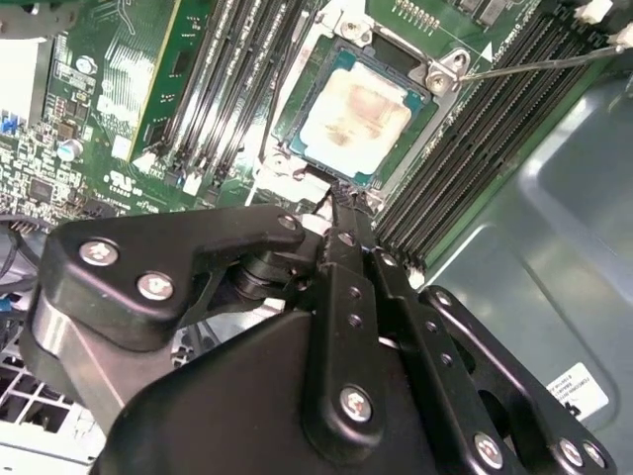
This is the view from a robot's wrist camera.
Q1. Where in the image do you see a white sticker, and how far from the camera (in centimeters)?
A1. (578, 388), 13.7 cm

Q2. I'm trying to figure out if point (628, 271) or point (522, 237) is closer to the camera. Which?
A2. Point (628, 271)

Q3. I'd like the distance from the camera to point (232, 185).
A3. Approximately 21.1 cm

